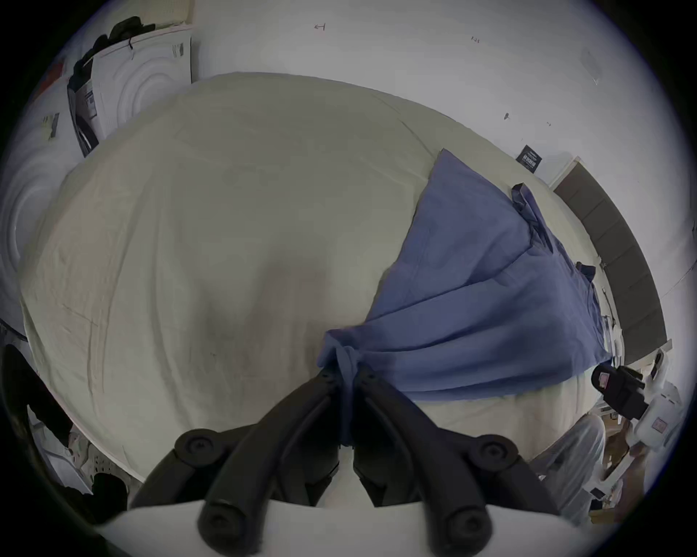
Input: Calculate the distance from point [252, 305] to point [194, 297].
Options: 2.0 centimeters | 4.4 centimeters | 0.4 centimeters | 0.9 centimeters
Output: 4.4 centimeters
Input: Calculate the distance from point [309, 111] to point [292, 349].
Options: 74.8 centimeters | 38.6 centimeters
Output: 38.6 centimeters
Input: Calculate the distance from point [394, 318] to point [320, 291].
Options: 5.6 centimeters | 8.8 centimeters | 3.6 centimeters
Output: 5.6 centimeters
